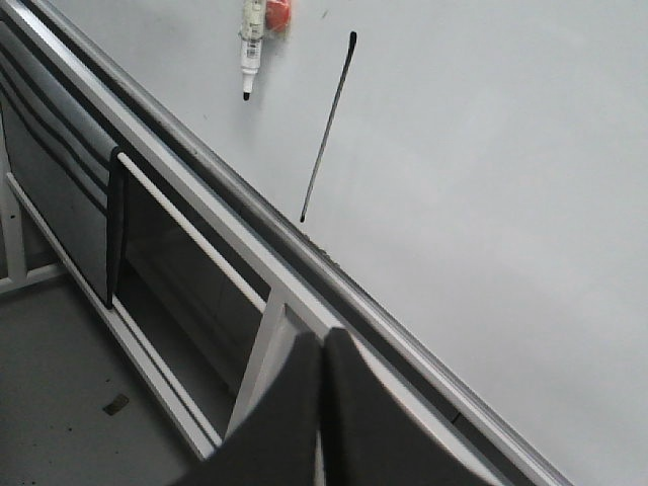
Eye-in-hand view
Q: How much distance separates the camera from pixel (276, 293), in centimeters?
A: Roughly 45.0 cm.
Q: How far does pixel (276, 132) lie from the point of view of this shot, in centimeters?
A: Close to 39.5 cm.
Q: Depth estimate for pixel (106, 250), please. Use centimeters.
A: Depth: 71.4 cm.
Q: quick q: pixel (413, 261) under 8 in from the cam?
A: No
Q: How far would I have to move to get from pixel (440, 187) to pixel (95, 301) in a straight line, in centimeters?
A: Best guess: 68.6 cm.
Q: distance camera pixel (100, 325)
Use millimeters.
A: Somewhere near 1236 mm.
